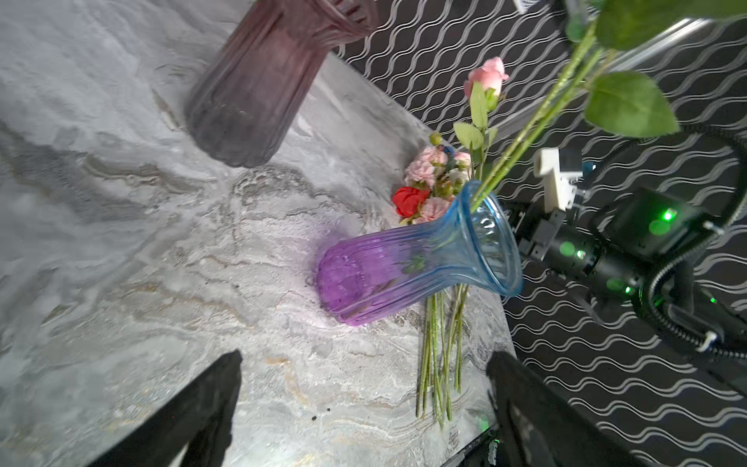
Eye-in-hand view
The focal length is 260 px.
If a sideways scanning beam hits the dark vase at (250,91) after the blue-to-purple vase at (385,269), is it travelling toward the left or right?
Answer: left
To stop the blue-to-purple vase at (385,269) from being pushed sideways into the dark vase at (250,91), which side of the blue-to-purple vase at (385,269) should a stopper go on, right or left, as the camera sees it?
Answer: left
Does `assert z(the red rose at (408,197)) >= z(the dark vase at (250,91))` pass, with z the distance along the camera's optical axis?
Answer: yes
